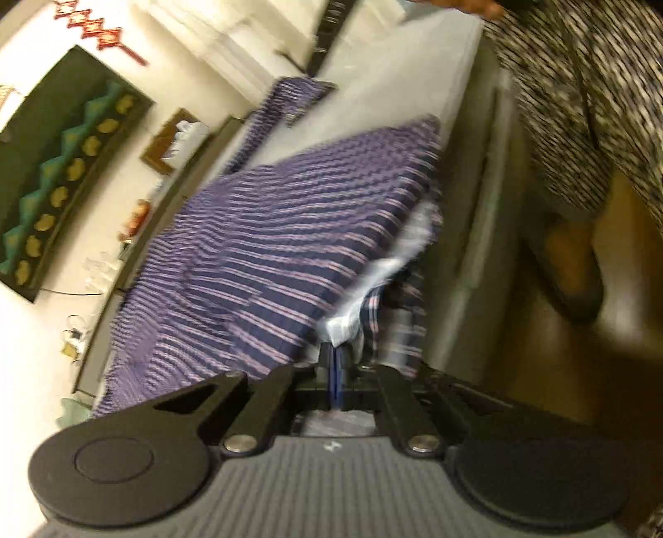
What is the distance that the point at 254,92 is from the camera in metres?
1.656

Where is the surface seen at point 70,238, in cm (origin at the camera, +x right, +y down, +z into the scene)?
(-150.6, -25.9, 128.4)

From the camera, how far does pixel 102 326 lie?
1237 mm

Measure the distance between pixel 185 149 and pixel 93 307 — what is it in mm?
1068

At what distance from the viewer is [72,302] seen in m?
1.330

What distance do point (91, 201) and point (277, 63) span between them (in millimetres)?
1391

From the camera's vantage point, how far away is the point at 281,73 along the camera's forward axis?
156.0 centimetres

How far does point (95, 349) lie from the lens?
121.4cm

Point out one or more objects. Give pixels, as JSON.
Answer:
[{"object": "shirt", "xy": [281, 231]}]

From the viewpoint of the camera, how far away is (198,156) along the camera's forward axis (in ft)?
4.799

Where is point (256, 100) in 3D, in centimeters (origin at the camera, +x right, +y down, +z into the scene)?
(-49.5, -118.8, 171.3)

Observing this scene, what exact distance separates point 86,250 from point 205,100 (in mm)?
1230

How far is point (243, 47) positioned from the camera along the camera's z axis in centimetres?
136.4

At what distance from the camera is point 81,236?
1331 millimetres

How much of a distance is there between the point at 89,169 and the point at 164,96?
677 mm
